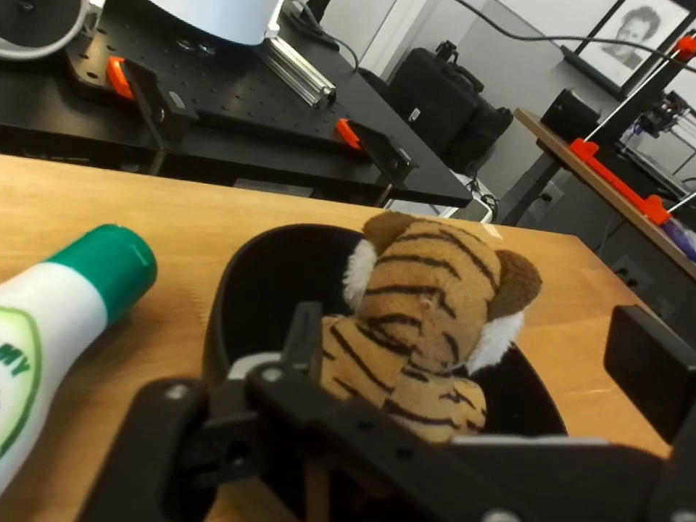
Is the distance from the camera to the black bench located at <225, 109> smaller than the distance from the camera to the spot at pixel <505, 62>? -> Yes
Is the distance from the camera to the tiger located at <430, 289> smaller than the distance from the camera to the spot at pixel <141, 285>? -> Yes
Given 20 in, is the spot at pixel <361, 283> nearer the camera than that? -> Yes
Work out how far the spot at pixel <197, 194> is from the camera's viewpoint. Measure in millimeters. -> It's roughly 341 mm from the lens.
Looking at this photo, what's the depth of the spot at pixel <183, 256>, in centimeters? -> Maybe 29.1 cm.
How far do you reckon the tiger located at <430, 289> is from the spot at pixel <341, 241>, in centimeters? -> Looks like 9.2 cm.
